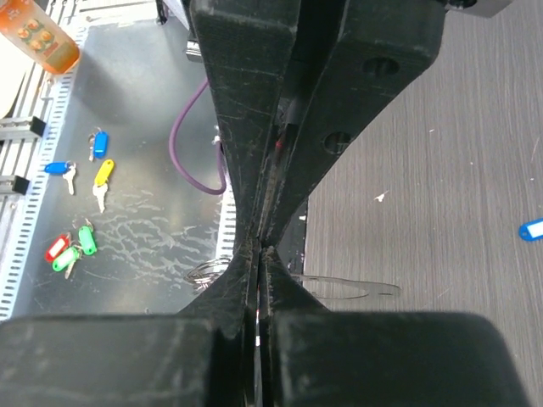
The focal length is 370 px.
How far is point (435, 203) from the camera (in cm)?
48.3
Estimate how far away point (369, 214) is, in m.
0.50
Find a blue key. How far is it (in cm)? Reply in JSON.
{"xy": [542, 228], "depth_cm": 44.1}
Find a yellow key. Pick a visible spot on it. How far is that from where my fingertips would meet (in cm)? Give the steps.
Where the fingertips would meet: pixel (259, 252), depth ≈ 14.9 cm
Yellow key: pixel (108, 165), depth ≈ 61.6 cm
Forward = object depth - fingertip depth = 61.6 - 14.9 = 46.7 cm
Right of the fingertips ≈ -26.4 cm
Down from the fingertips ≈ -8.9 cm
Straight-line distance = √(forward² + right² + down²) = √(46.7² + (-26.4)² + (-8.9)²) = 54.4 cm
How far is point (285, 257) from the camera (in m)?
0.51
